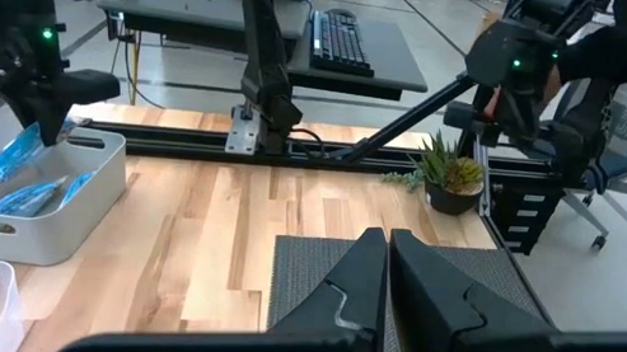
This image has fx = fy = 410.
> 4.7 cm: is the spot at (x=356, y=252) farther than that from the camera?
yep
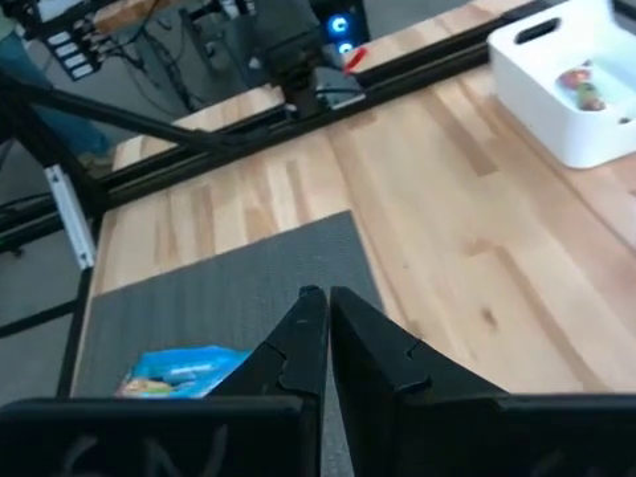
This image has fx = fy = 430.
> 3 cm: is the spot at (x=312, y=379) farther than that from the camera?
yep
